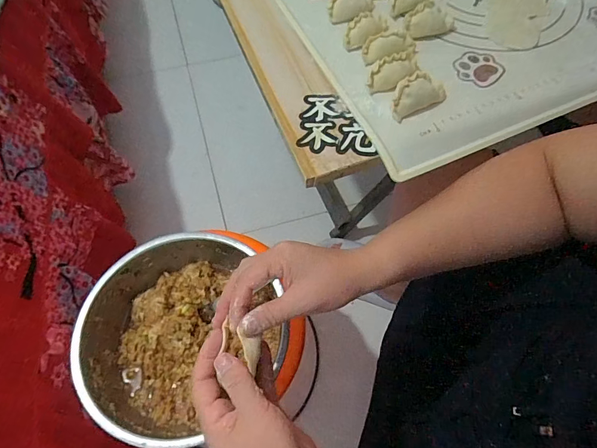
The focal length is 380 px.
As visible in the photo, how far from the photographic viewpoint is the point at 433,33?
0.412 metres

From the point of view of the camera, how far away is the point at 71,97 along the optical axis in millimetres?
779

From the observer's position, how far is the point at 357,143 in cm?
35.3

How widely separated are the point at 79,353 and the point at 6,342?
8.7cm

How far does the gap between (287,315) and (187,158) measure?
82.2cm

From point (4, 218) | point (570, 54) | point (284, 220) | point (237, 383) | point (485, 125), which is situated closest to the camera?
point (237, 383)

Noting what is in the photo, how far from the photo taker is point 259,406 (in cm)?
27.0

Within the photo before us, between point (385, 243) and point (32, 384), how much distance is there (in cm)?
43.9

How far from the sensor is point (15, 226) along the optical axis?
505mm

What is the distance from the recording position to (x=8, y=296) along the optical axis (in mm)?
450

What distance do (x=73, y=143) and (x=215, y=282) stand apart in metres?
0.467

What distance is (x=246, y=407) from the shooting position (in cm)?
27.1

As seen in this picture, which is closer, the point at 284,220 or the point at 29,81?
the point at 29,81

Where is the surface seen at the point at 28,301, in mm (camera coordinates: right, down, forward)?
(-334, 96, 481)

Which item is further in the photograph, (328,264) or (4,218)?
(4,218)

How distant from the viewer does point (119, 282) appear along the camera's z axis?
18.52 inches

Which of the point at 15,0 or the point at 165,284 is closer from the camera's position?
the point at 165,284

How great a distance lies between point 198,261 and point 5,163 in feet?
0.943

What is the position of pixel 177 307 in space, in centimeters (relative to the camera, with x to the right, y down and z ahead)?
(-15.0, 10.4, 47.6)

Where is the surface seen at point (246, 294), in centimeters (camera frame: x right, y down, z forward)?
(-4.2, 5.7, 30.8)

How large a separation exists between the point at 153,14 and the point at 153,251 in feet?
4.036

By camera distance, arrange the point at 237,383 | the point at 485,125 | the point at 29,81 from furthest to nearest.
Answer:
the point at 29,81, the point at 485,125, the point at 237,383

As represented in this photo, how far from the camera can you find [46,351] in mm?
481
